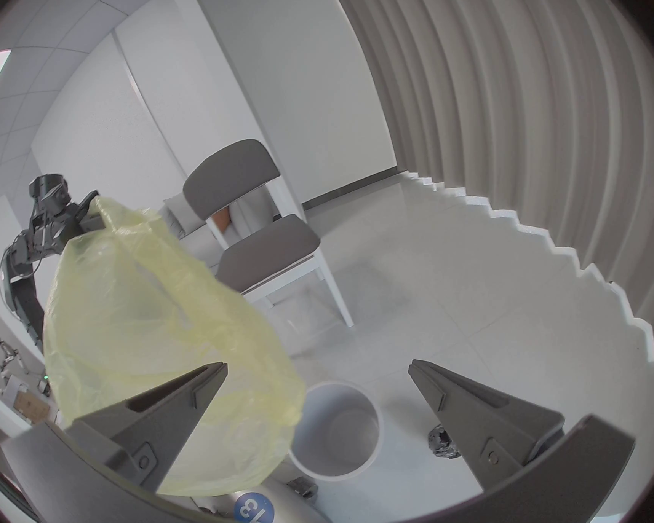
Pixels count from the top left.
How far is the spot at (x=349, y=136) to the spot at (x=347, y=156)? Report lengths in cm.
19.7 cm
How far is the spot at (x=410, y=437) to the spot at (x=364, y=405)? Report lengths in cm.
21.8 cm
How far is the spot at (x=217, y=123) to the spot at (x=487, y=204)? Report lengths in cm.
225.8 cm
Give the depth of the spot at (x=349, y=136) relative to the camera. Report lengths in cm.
174.4 cm
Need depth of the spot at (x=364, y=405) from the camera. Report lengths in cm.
41.7 cm
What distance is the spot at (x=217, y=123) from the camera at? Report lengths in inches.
56.1 in
